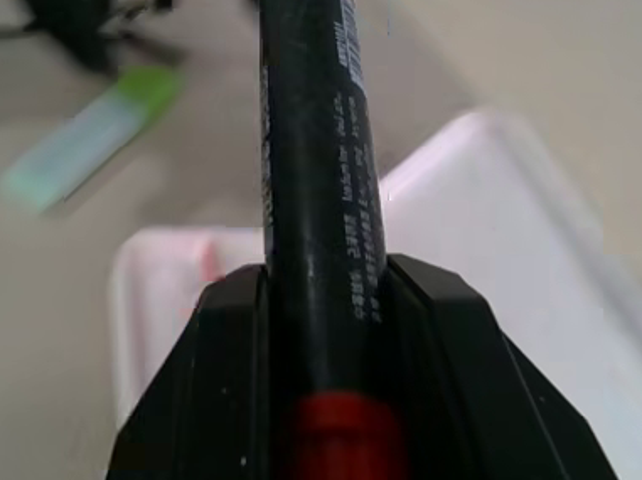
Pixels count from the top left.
depth at the spot at (267, 282) (centimetres):
8.9
distance between the spot at (502, 214) and the spot at (267, 282) (centimetres):
18.1
the spot at (216, 386) depth (from camera) (centimetres):
6.4
